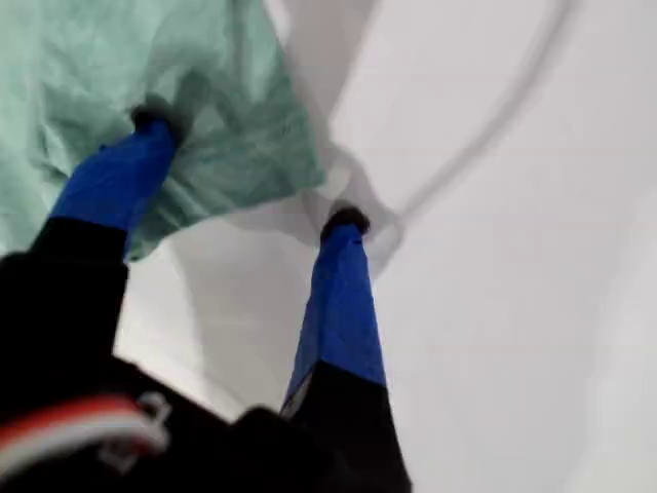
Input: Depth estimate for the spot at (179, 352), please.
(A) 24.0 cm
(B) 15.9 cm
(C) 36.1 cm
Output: (A) 24.0 cm
